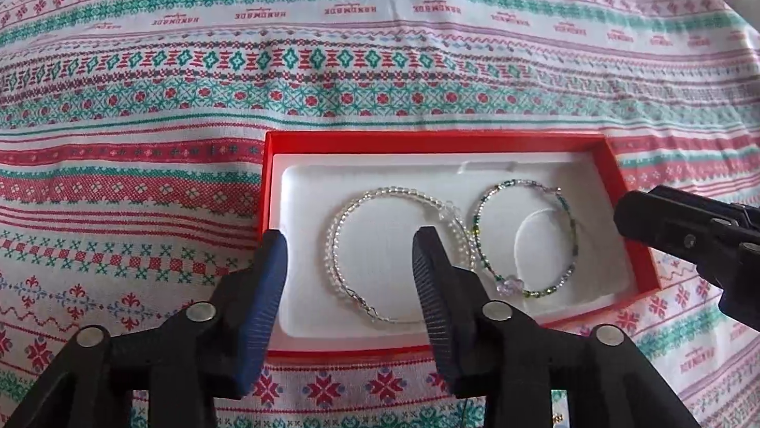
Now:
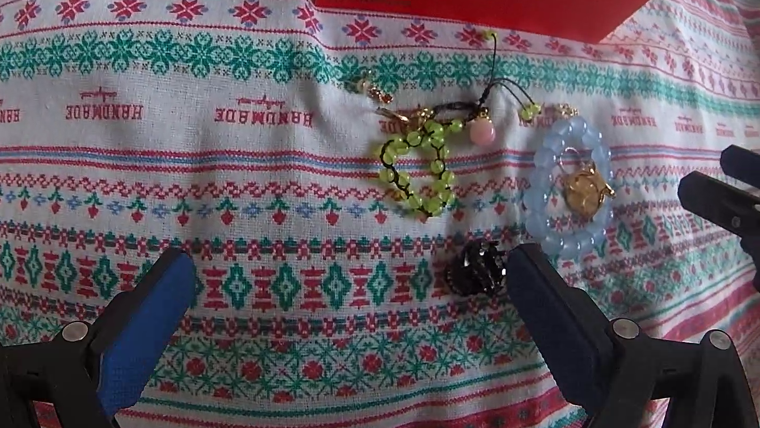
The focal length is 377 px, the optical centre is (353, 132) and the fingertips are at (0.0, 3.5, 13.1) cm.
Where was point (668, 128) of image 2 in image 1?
[672, 376]
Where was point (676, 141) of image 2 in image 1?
[681, 382]
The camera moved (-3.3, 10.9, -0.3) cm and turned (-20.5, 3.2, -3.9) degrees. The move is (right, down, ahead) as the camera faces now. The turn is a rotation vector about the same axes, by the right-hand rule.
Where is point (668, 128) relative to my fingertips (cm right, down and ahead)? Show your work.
In image 1: (672, 376)
Lens distortion: too large to triangulate
Estimated depth ≈ 19.2 cm
Right of the camera ≈ 21.7 cm
Down from the camera ≈ -0.3 cm
From the fingertips = (right, down, depth) − fingertips = (21.7, -0.3, 19.2) − (0.0, 3.5, 13.1) = (21.7, -3.8, 6.1) cm
Between the fingers? no
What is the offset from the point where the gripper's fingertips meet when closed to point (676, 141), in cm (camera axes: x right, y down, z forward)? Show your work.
In image 1: (681, 382)
Lens distortion: too large to triangulate
Estimated depth ≈ 19.2 cm
Right of the camera ≈ 22.8 cm
Down from the camera ≈ 0.6 cm
From the fingertips = (right, down, depth) − fingertips = (22.8, 0.6, 19.2) − (0.0, 3.5, 13.1) = (22.8, -2.9, 6.1) cm
Between the fingers? no
